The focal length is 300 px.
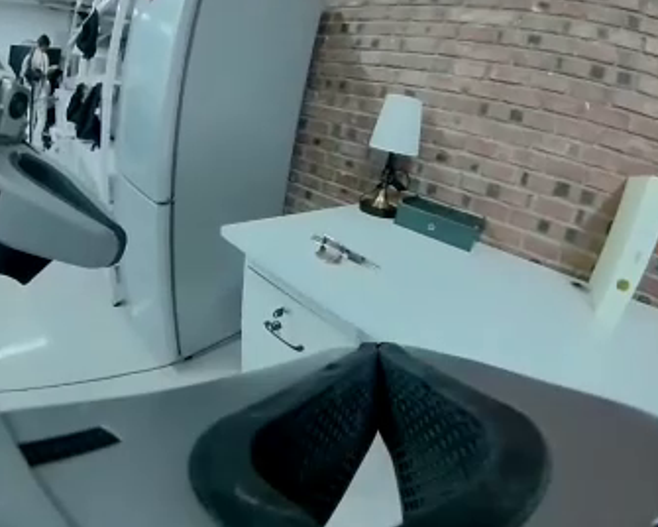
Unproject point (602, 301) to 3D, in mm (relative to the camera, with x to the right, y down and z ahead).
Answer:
(576, 115, 491)

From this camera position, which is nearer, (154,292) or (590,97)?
(590,97)

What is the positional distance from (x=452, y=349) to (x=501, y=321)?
14.8cm

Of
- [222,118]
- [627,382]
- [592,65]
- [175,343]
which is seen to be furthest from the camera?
[175,343]

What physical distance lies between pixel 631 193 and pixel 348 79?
3.301 ft

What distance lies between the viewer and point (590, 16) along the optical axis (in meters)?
0.435

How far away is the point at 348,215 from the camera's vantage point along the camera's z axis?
0.877 metres

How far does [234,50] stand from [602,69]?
1.099 metres

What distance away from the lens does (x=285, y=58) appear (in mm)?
909

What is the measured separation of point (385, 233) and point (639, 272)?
0.616 m

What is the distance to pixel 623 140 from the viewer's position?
0.507 metres

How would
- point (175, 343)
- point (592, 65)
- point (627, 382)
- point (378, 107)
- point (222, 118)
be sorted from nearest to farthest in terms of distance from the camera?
point (627, 382) → point (592, 65) → point (222, 118) → point (378, 107) → point (175, 343)

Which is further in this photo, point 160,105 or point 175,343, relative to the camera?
point 175,343

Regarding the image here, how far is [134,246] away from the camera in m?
1.075

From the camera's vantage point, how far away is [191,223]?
0.968 metres

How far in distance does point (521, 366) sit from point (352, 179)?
0.883 m

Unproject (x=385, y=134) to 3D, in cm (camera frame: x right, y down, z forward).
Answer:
(16.6, -38.2, 81.4)

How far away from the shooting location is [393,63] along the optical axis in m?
0.857

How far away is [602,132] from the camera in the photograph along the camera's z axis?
21.17 inches

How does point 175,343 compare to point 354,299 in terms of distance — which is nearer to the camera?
point 354,299

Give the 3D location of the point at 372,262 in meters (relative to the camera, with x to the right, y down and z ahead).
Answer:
(0.091, -0.001, 0.628)

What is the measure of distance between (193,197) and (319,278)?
0.624 meters

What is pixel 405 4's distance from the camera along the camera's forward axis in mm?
757
